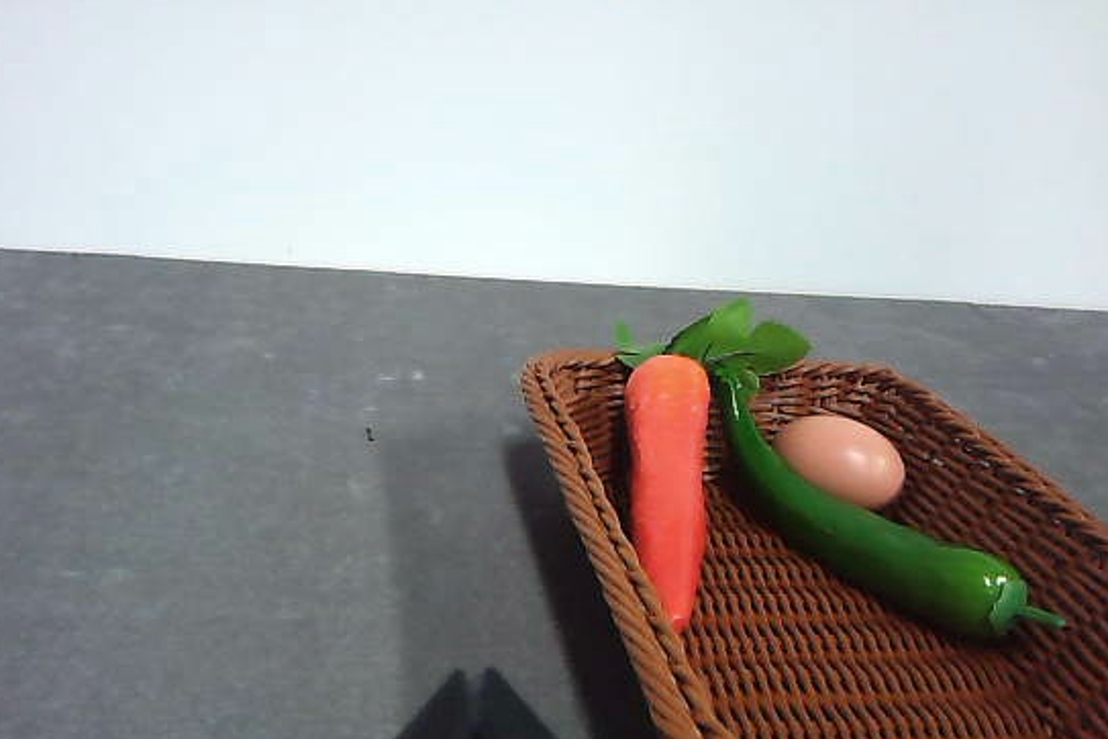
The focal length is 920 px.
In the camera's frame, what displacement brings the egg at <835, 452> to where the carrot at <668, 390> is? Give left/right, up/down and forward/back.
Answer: 3.1 in left, then 1.0 in up, then 0.7 in back
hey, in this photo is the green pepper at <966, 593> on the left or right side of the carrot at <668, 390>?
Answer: right
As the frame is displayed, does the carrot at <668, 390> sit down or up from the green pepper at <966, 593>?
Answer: up
